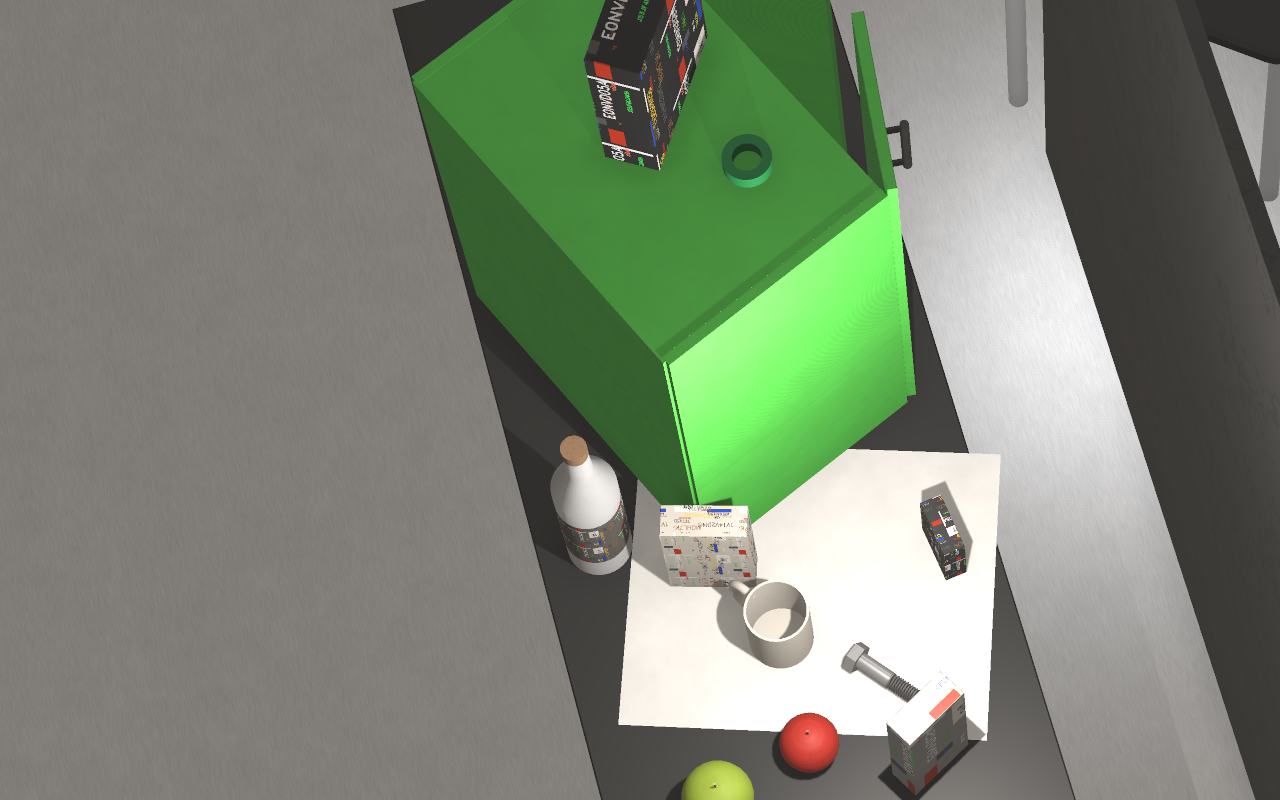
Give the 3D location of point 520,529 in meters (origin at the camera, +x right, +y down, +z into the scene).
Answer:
(-0.165, 0.179, 6.430)

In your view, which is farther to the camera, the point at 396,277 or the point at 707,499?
the point at 396,277

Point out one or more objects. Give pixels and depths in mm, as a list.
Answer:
- box [943,537]: 5285 mm
- bolt [877,671]: 5294 mm

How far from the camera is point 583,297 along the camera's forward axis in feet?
16.392

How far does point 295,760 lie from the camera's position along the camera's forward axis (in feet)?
20.771

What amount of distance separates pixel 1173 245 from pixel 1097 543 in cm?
89.8

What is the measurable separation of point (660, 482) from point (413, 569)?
1.151m

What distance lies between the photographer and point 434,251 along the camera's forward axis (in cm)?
660.2

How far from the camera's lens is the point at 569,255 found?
492.2 centimetres

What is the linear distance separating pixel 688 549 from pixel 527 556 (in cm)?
116.9

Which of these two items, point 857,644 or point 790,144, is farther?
point 857,644

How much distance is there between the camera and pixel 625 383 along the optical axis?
5.115m

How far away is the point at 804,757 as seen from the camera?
17.169 feet

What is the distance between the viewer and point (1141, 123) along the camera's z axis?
5.523 meters

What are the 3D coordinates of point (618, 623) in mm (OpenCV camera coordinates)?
(-25, 257, 5370)

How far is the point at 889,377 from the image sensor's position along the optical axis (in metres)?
5.339

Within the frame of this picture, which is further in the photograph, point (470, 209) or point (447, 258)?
point (447, 258)

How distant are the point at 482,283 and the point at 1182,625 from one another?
4.311ft
